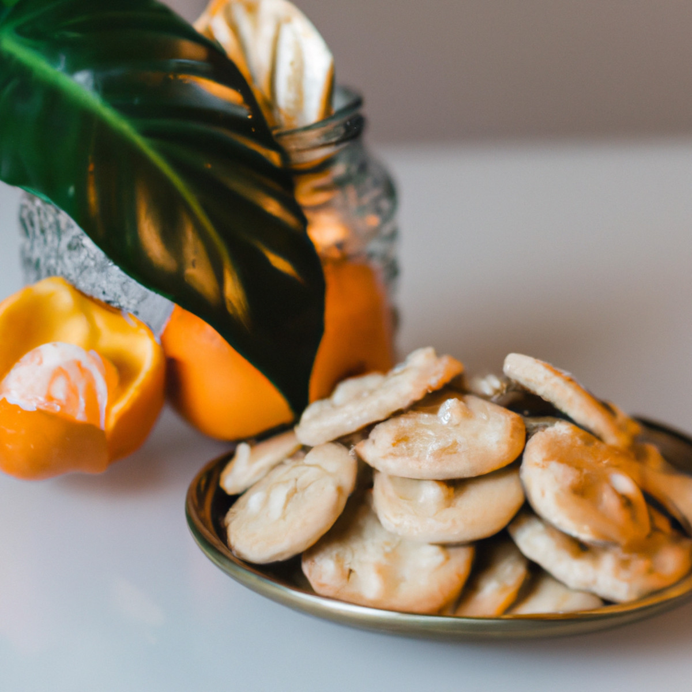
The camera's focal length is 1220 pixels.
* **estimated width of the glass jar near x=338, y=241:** 0.124 meters
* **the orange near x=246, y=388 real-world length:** 0.078 meters
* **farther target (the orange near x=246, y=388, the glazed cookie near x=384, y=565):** The orange
